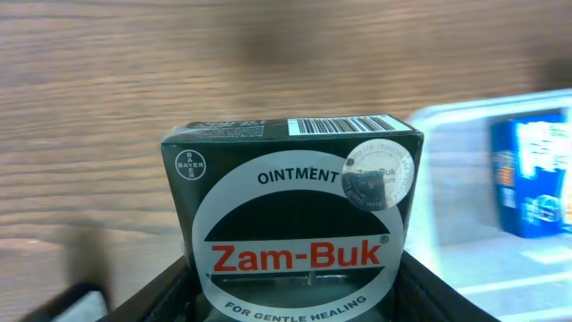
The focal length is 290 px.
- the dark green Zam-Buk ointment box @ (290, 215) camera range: 70 millimetres
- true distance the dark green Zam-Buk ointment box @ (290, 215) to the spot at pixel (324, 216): 8 millimetres
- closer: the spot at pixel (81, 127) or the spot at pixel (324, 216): the spot at pixel (324, 216)
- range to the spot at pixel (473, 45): 268 millimetres
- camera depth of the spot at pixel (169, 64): 250 millimetres
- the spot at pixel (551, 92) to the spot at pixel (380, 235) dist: 315 millimetres
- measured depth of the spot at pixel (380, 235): 72 millimetres
